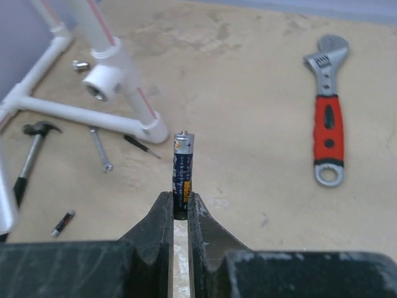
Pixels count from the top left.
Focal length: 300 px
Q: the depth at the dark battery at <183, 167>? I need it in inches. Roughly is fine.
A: Roughly 6 inches from the viewpoint.
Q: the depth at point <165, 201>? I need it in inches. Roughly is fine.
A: Roughly 5 inches from the viewpoint.
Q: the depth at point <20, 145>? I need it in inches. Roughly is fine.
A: Roughly 22 inches from the viewpoint.
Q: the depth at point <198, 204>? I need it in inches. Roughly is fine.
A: Roughly 5 inches from the viewpoint.
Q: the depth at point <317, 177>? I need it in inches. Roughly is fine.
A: Roughly 14 inches from the viewpoint.
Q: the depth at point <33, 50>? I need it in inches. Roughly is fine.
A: Roughly 28 inches from the viewpoint.
